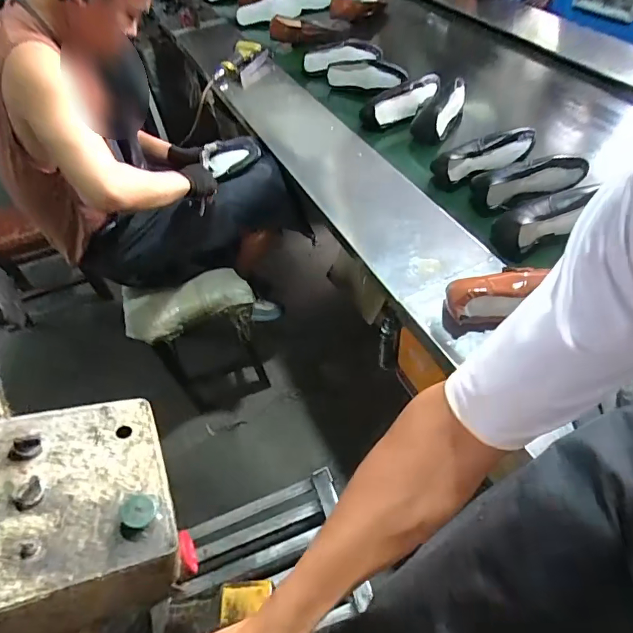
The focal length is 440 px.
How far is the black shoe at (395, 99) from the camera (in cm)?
122.2
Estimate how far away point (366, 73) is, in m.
1.279
